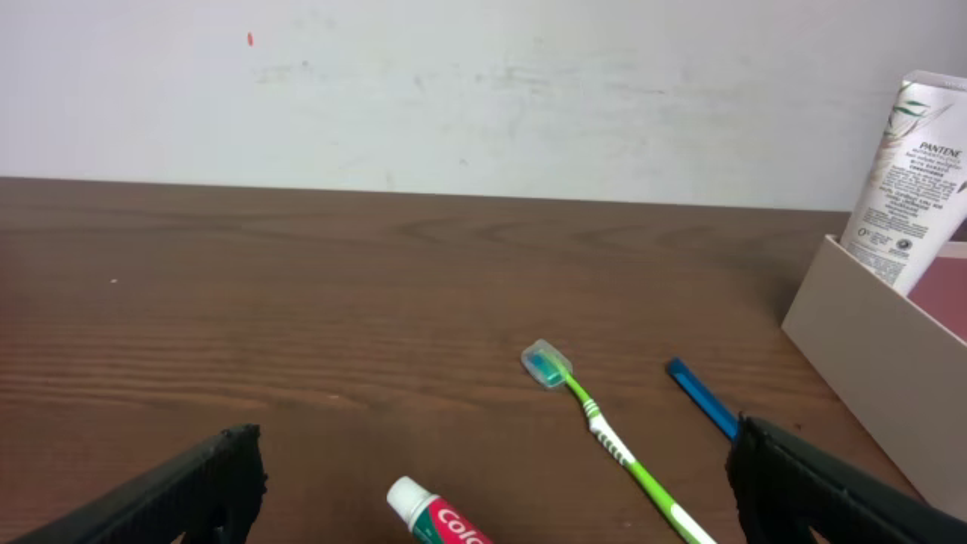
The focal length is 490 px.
Sorting the image centre and the tube at column 908, row 216 by x ascending, which comes first, the centre or the object?
a) the object
b) the centre
=> b)
Suppose a robot must pull the tube at column 908, row 216, not push it, so it lines up with the image centre. Which side of the tube at column 908, row 216 should the gripper hold, left or right?
a) left
b) right
=> a)
